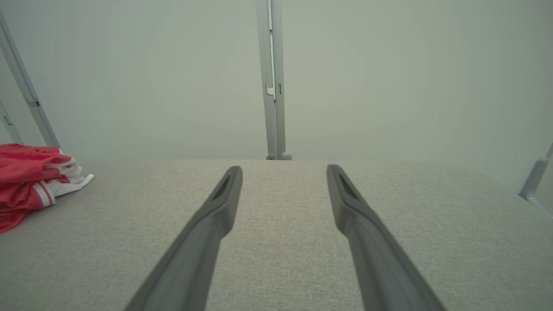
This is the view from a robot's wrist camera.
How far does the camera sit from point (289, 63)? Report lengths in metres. 0.706 m.
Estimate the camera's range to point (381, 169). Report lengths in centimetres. 44.2 cm.
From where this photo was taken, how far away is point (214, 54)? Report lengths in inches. 28.1 in.
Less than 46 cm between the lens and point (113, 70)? Nope.
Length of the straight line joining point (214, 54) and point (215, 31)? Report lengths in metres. 0.068 m.
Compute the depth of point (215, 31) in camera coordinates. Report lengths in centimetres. 68.7 cm.
